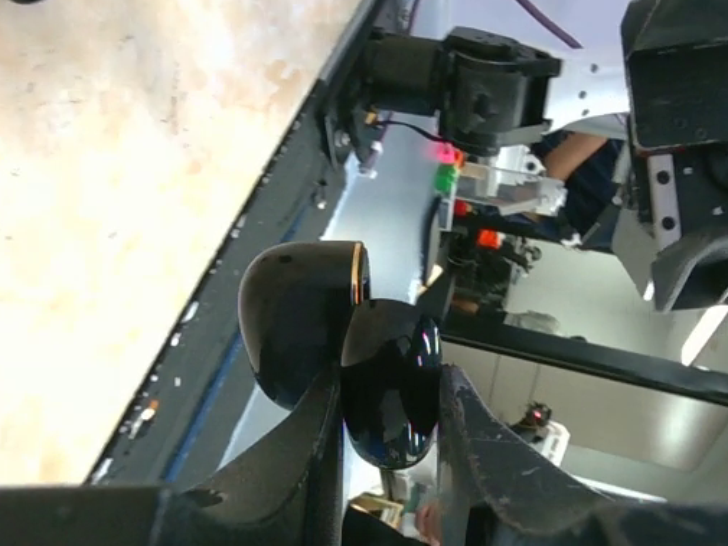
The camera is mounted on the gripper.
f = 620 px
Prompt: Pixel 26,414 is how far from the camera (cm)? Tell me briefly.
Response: Maybe 24.5 centimeters.

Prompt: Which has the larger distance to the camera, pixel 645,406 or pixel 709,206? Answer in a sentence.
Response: My answer is pixel 645,406.

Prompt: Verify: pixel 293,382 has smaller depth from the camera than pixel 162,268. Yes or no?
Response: Yes

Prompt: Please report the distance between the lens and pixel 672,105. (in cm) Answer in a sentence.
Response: The camera is 25.6 centimeters from pixel 672,105.

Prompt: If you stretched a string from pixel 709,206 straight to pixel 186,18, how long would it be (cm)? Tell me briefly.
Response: About 24.7 centimeters apart.

